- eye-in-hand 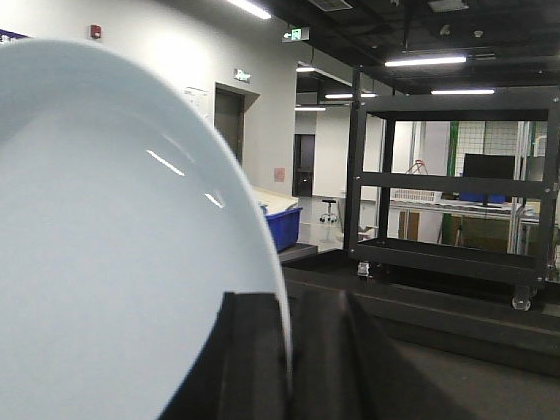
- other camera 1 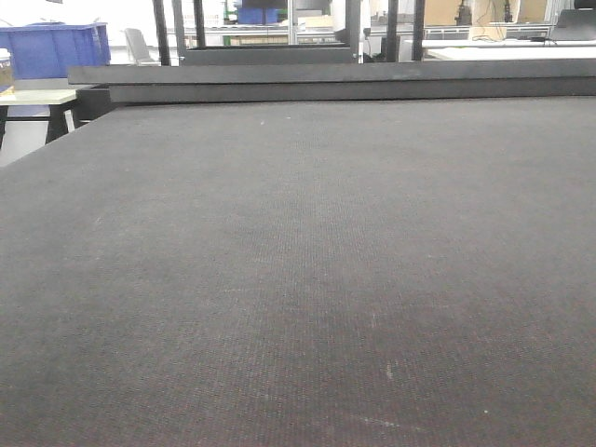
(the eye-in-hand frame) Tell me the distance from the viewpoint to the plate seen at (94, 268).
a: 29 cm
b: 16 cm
b
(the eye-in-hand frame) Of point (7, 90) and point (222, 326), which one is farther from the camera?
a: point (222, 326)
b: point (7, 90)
b
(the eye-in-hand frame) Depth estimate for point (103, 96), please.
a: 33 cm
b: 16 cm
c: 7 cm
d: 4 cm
b
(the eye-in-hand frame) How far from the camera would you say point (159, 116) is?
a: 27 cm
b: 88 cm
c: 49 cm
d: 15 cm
d
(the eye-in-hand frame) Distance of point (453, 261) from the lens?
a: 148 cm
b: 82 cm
a
